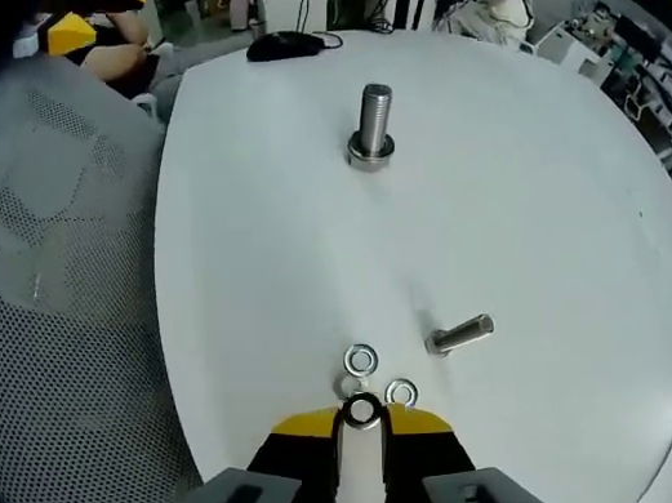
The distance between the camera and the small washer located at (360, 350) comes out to 15.8 centimetres.
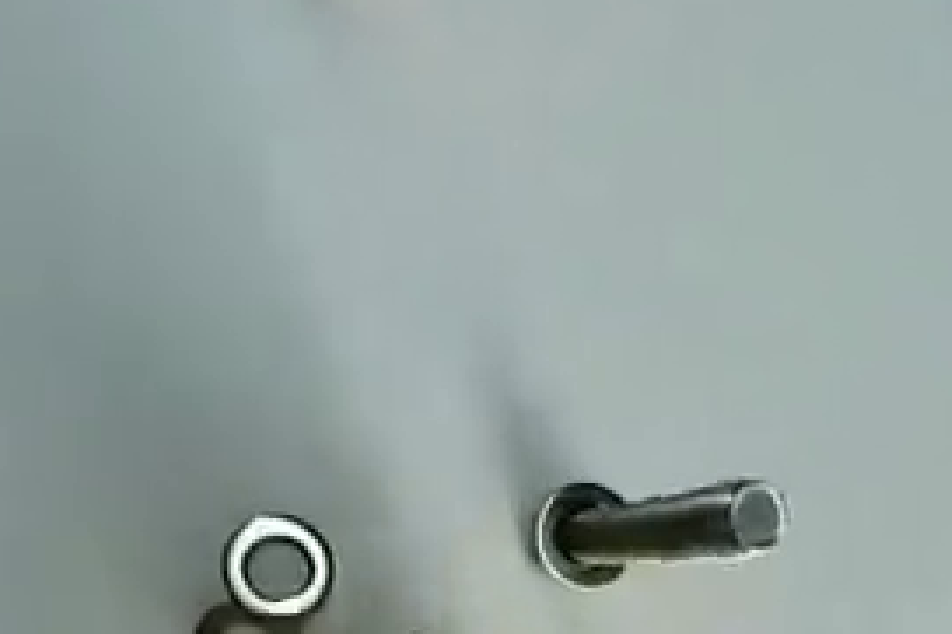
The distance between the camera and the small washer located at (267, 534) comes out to 13.1 centimetres.
